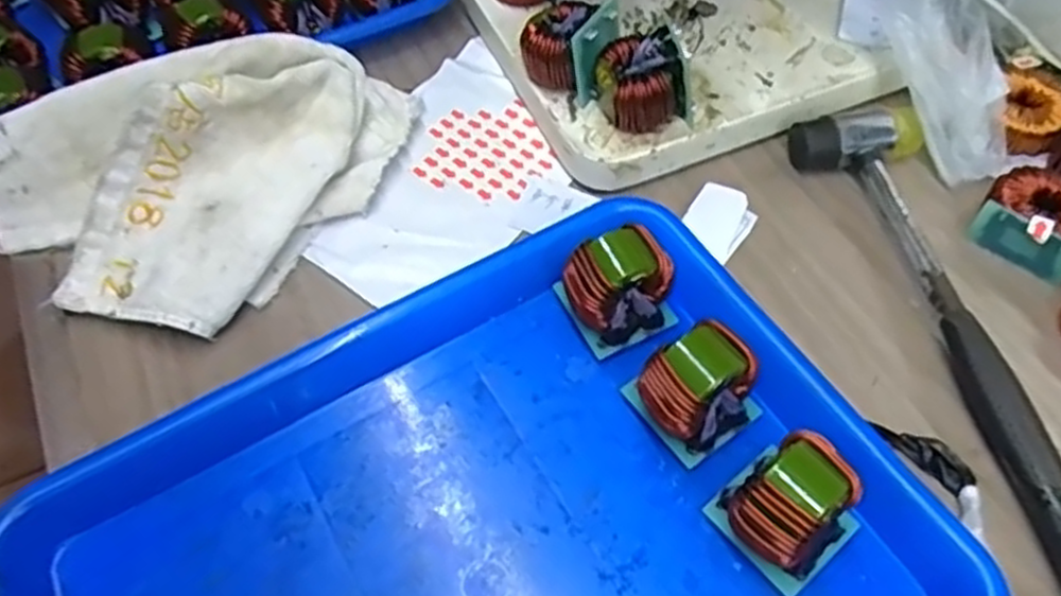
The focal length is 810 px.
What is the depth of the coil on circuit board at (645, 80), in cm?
43.1
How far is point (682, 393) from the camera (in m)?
0.33
